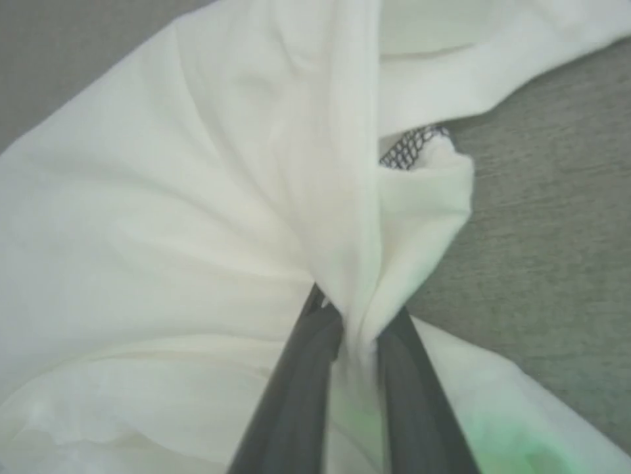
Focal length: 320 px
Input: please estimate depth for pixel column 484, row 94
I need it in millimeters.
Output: Somewhere near 92 millimetres.
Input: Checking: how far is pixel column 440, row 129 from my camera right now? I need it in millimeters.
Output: Its depth is about 98 millimetres.
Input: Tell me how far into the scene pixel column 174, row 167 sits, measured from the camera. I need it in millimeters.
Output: I'd estimate 144 millimetres.
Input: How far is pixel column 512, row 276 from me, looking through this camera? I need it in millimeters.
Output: It's about 87 millimetres away.
